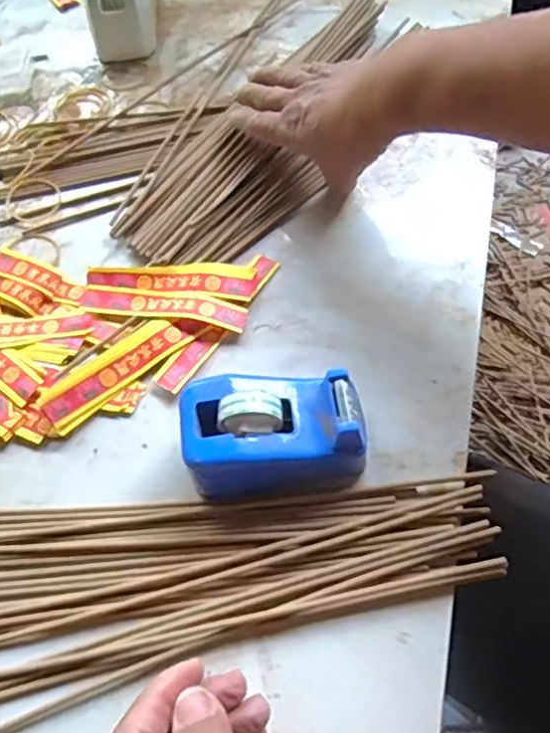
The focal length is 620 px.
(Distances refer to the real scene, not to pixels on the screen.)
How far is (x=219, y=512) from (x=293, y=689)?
9.7 centimetres

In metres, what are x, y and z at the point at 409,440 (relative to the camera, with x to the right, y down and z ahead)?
(0.081, 0.044, 0.375)

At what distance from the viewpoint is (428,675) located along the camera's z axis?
31.5cm

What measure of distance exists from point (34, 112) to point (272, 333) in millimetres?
313

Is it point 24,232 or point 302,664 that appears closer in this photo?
point 302,664

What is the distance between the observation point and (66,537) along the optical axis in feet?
1.17

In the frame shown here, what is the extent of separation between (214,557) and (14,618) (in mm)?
112

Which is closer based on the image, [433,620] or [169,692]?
[169,692]

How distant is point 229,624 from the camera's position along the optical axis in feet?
1.06

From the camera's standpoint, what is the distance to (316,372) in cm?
39.5

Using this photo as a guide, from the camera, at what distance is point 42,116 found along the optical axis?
0.53 metres

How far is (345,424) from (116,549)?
0.483ft

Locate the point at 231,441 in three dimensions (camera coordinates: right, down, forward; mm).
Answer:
(-23, 39, 324)

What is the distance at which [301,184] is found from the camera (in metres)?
0.46

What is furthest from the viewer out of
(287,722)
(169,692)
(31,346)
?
(31,346)

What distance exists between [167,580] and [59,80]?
0.45m

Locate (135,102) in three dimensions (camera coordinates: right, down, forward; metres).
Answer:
(-0.121, -0.229, 0.529)

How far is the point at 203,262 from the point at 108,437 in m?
0.13

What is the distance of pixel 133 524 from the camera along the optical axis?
357 mm

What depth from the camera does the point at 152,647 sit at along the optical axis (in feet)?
1.06

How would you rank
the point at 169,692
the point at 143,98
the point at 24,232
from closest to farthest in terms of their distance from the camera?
1. the point at 169,692
2. the point at 24,232
3. the point at 143,98

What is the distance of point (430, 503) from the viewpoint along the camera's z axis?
34.8cm

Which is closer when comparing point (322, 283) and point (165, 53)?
point (322, 283)
